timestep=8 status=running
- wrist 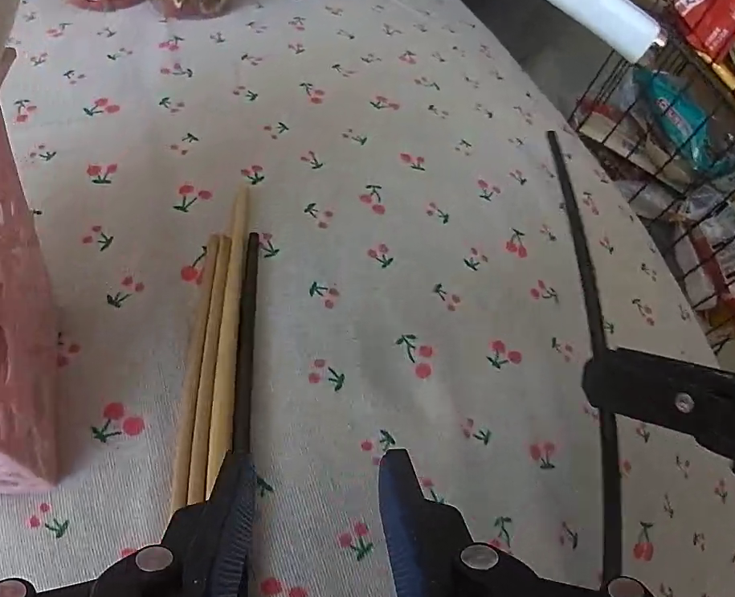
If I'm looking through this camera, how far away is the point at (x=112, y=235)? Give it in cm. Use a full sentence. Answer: The estimated depth of the point at (x=112, y=235) from the camera is 17 centimetres.
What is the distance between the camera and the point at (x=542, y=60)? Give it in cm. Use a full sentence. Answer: The z-distance from the camera to the point at (x=542, y=60) is 111 centimetres.
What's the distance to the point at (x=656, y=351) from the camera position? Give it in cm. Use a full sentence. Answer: Judging by eye, the point at (x=656, y=351) is 24 centimetres from the camera.
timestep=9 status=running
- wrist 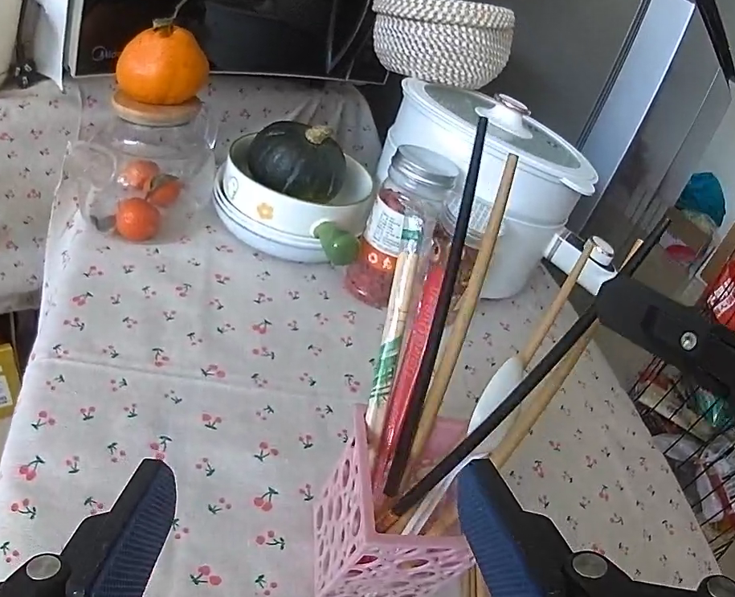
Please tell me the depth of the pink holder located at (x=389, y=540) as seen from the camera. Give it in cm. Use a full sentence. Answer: Measured from the camera, the pink holder located at (x=389, y=540) is 19 centimetres away.
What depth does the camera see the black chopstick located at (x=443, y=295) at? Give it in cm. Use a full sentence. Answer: The depth of the black chopstick located at (x=443, y=295) is 23 centimetres.
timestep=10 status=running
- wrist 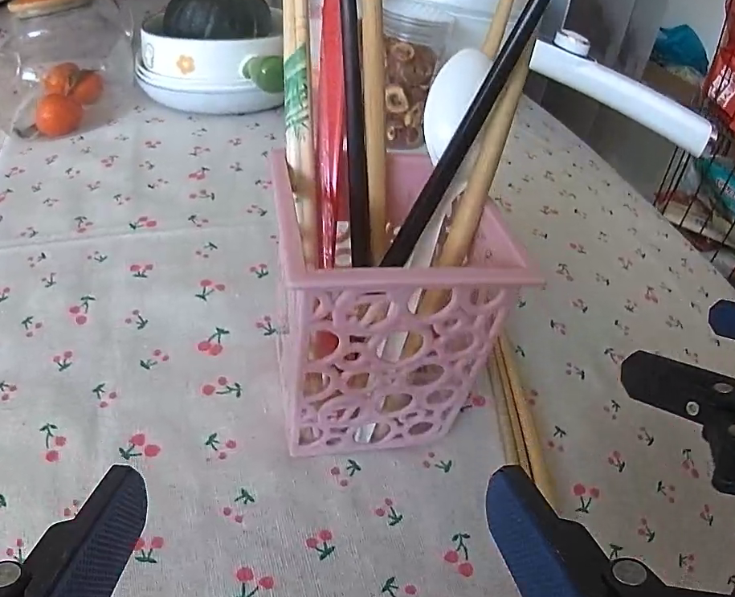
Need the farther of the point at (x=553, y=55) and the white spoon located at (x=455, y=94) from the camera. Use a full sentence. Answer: Of the two, the point at (x=553, y=55) and the white spoon located at (x=455, y=94), the farther is the point at (x=553, y=55).
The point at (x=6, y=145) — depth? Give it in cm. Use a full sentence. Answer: The distance between the camera and the point at (x=6, y=145) comes out to 33 centimetres.
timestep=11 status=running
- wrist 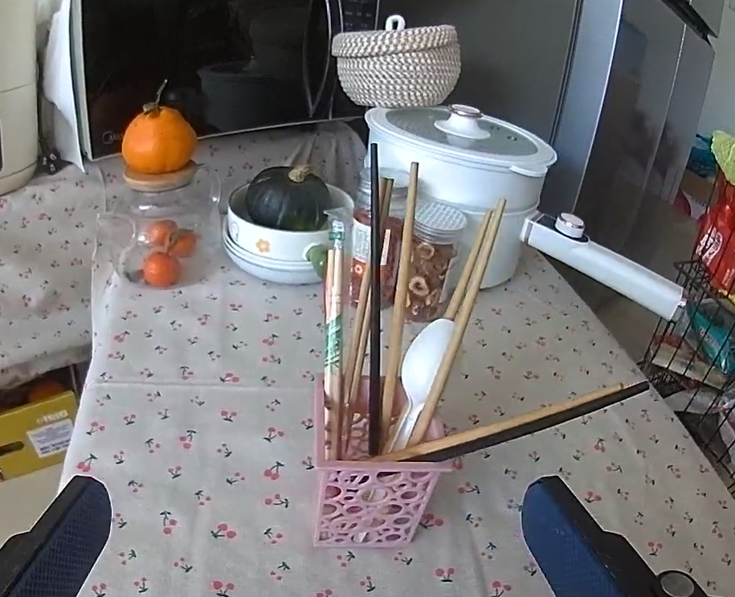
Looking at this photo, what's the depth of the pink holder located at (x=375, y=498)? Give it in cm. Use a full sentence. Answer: Relative to the camera, the pink holder located at (x=375, y=498) sits at a depth of 28 centimetres.
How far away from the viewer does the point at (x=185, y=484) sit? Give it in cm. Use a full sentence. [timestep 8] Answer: Along the camera's viewing axis, the point at (x=185, y=484) is 13 centimetres out.
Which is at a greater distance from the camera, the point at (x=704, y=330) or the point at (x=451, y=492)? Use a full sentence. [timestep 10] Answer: Given the point at (x=704, y=330) and the point at (x=451, y=492), the farther one from the lens is the point at (x=704, y=330).
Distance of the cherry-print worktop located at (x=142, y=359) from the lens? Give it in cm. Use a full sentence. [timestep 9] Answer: The scene depth at the cherry-print worktop located at (x=142, y=359) is 33 centimetres.
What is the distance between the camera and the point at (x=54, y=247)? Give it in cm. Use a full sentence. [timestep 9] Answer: The depth of the point at (x=54, y=247) is 43 centimetres.
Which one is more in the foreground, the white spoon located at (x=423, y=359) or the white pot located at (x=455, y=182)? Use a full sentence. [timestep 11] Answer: In the comparison between the white spoon located at (x=423, y=359) and the white pot located at (x=455, y=182), the closer to the camera is the white spoon.
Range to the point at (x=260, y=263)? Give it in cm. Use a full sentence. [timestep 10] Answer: Seen from the camera, the point at (x=260, y=263) lies at a depth of 27 centimetres.
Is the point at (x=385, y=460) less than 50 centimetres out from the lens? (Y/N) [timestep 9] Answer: Y
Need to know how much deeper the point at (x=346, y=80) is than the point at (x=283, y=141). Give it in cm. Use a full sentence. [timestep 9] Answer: Relative to the point at (x=283, y=141), the point at (x=346, y=80) is further back by 20 centimetres.
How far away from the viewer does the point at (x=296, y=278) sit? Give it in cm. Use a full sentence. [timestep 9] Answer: The scene depth at the point at (x=296, y=278) is 47 centimetres.
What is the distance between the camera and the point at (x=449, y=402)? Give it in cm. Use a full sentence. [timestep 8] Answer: In camera coordinates, the point at (x=449, y=402) has a depth of 18 centimetres.
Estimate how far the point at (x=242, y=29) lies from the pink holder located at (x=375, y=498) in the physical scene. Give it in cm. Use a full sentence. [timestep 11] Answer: The actual distance between the pink holder located at (x=375, y=498) and the point at (x=242, y=29) is close to 59 centimetres.
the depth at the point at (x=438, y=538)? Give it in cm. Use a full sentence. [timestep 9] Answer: Measured from the camera, the point at (x=438, y=538) is 19 centimetres away.
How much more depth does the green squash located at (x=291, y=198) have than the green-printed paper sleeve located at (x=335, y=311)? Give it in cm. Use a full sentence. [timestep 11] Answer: The depth of the green squash located at (x=291, y=198) exceeds that of the green-printed paper sleeve located at (x=335, y=311) by 23 centimetres.
